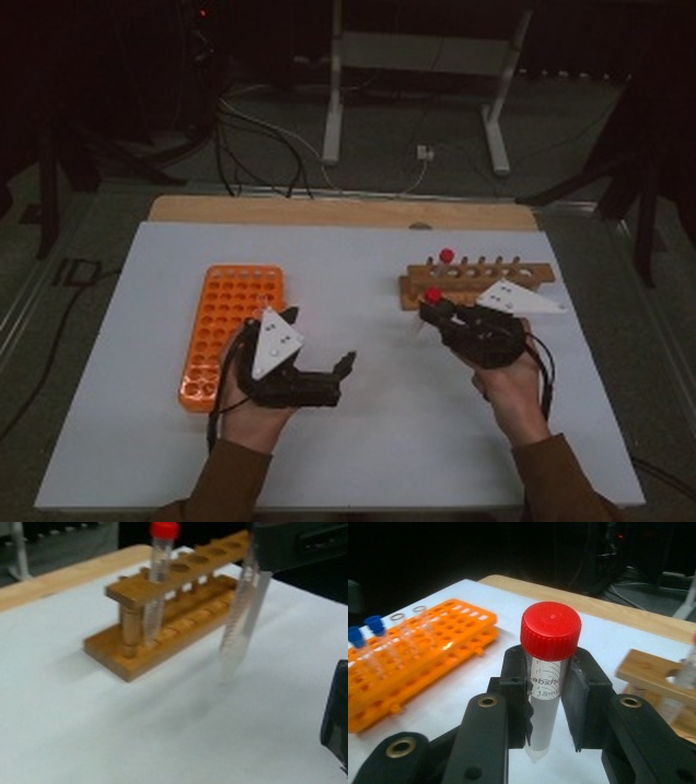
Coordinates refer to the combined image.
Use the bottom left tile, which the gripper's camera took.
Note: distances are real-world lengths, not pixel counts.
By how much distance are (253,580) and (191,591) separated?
254mm

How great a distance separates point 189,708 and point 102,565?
357 millimetres

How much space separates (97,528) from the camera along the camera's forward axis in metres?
2.571

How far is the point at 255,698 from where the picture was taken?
0.345 meters

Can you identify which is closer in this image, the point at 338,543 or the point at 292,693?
the point at 338,543

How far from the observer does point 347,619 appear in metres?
0.479

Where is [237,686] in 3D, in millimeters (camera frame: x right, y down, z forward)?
(56, 31, 355)

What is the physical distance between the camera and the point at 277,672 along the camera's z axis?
0.379 metres

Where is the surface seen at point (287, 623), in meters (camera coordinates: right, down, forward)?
(0.130, -0.034, 0.461)

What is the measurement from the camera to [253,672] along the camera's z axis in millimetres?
376

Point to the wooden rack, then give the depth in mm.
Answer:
(174,614), 418 mm

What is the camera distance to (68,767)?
0.256 meters

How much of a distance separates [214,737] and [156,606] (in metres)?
0.126

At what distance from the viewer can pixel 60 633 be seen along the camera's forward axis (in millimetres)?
394

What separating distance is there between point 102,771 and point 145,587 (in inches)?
6.00

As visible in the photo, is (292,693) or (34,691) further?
(292,693)

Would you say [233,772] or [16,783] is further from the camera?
[233,772]

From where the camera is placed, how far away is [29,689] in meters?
0.316
